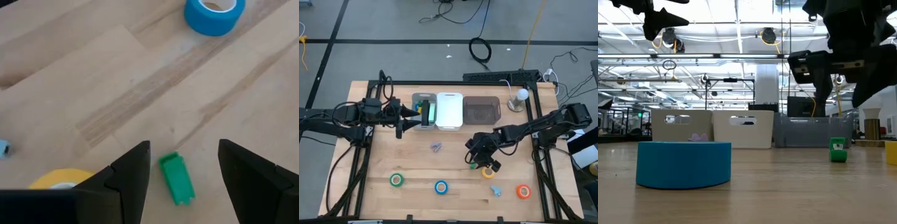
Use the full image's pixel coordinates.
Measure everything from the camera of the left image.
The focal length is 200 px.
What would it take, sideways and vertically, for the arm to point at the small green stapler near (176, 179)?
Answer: Left 0 centimeters / down 5 centimeters
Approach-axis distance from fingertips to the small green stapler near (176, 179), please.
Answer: 3 centimeters
